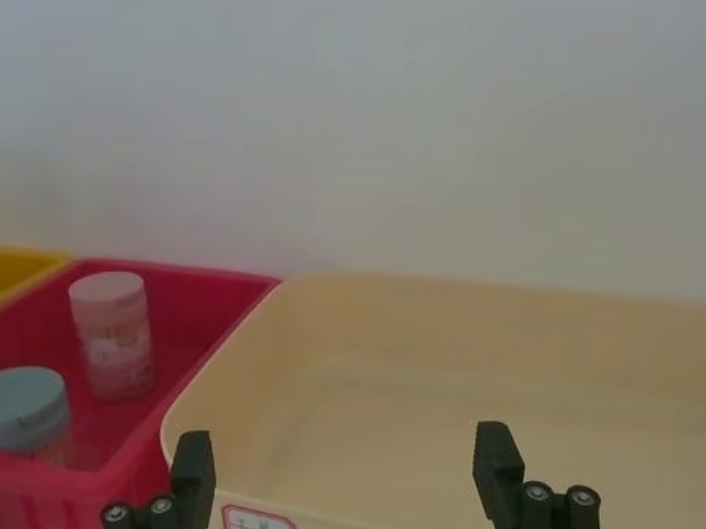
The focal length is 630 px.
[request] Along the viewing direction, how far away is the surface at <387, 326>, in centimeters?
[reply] About 46.5 centimeters.
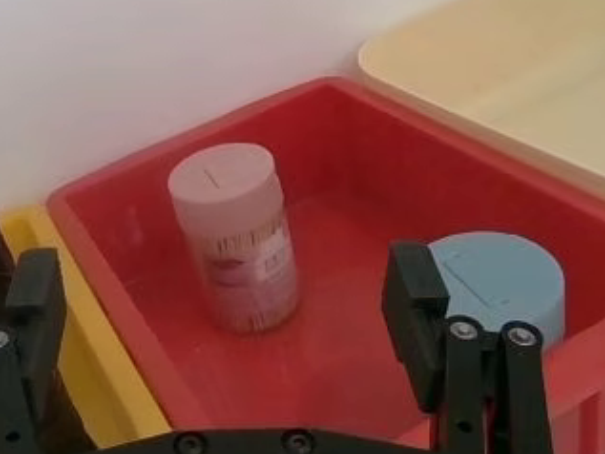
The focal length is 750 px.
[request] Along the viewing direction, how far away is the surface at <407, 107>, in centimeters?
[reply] About 40.6 centimeters.
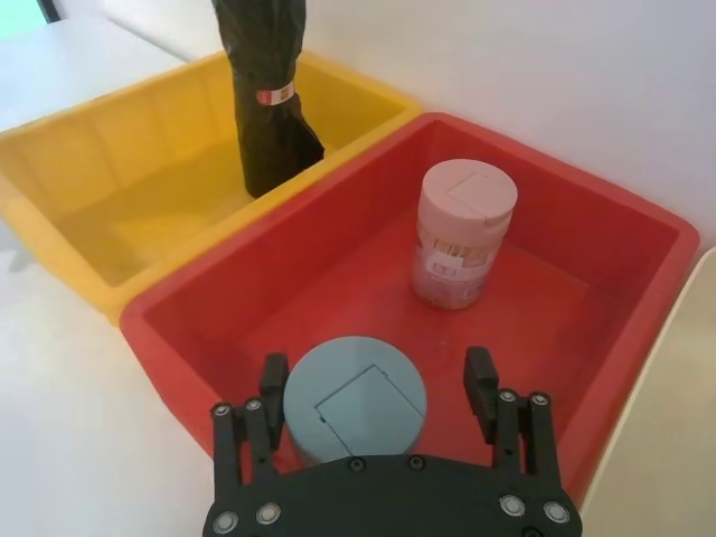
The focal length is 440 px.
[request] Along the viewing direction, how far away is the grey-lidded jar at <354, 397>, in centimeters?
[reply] About 15.6 centimeters.
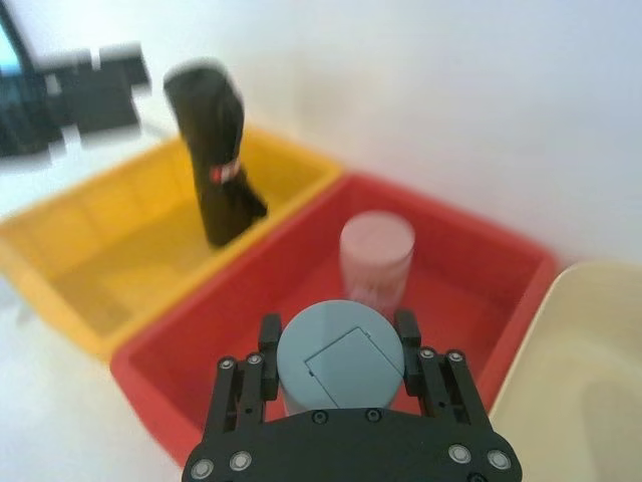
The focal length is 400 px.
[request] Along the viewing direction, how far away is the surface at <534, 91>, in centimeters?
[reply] About 24.2 centimeters.
